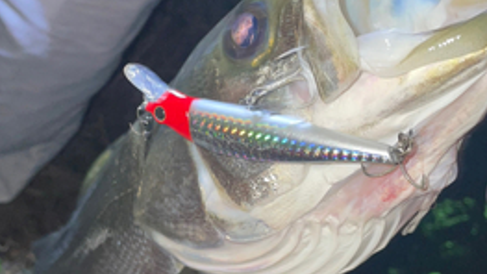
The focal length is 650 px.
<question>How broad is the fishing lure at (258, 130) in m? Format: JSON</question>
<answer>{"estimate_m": 0.018}</answer>
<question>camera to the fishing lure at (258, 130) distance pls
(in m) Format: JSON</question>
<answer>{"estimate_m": 0.258}</answer>
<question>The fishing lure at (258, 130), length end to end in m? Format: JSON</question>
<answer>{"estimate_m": 0.115}</answer>
